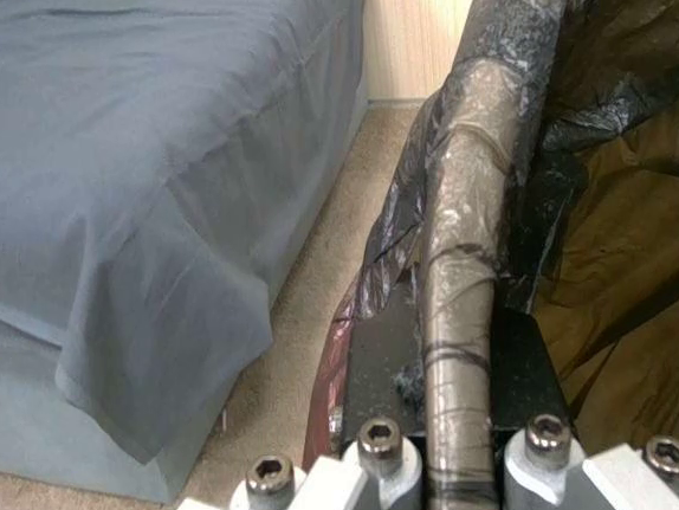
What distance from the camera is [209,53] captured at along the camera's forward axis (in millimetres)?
642

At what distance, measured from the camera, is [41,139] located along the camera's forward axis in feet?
1.791

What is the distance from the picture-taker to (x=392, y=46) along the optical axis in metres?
1.136

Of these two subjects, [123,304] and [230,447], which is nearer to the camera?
[123,304]

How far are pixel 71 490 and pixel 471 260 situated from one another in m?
0.678

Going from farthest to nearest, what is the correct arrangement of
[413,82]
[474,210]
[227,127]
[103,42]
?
[413,82] > [103,42] > [227,127] > [474,210]

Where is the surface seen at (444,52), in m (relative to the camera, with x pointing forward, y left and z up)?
(1.113, -0.205, 0.295)

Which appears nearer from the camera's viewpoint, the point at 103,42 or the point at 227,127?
the point at 227,127

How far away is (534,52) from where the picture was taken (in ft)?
0.405

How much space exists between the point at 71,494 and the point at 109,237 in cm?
31.7

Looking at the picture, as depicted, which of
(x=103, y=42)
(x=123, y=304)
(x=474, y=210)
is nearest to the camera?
(x=474, y=210)

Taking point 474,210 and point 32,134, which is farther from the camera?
point 32,134

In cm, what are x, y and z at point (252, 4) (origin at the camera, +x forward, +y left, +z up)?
(74.5, 10.9, 23.9)

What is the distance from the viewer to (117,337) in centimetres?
47.6

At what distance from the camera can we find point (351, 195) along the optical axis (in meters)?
0.981

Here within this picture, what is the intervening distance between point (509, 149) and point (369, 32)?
1.066m

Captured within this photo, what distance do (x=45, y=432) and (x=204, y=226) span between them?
0.843ft

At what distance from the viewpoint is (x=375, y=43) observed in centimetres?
114.3

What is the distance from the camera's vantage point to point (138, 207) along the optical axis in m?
0.479

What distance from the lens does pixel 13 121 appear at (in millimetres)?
584

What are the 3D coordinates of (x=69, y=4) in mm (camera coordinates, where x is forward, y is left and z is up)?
(867, 388, 272)

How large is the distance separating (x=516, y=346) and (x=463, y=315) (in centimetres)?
2.3

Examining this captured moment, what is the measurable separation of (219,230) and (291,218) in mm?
175
